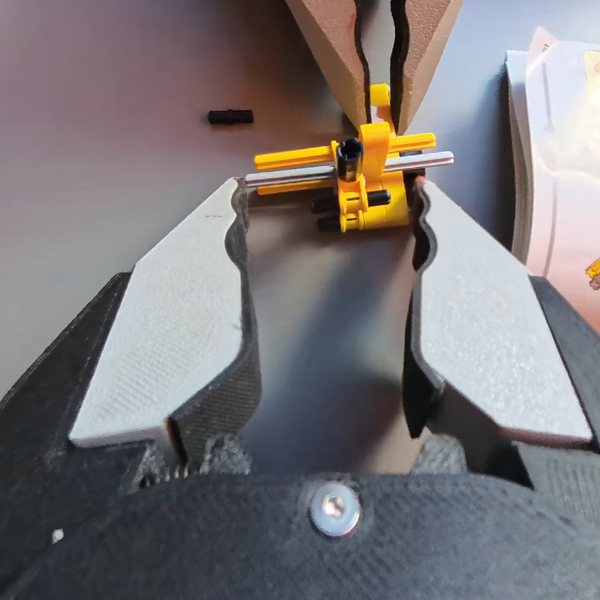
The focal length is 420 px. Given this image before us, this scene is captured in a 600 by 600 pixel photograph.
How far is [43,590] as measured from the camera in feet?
0.171

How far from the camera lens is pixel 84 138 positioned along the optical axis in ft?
0.511

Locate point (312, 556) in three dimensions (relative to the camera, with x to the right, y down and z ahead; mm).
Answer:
(2, 27, 52)

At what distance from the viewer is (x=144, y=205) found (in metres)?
0.153

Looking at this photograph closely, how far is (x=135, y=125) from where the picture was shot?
0.155 meters

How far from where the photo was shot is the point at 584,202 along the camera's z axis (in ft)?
0.377

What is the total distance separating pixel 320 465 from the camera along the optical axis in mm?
146

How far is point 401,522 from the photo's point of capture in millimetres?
54

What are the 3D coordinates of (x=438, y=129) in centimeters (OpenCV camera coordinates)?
(5.4, -6.6, 14.7)

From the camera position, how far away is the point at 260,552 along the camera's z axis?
0.053 metres

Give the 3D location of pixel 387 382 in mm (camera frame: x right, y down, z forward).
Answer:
(30, 25, 145)

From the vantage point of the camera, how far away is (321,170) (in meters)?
0.136
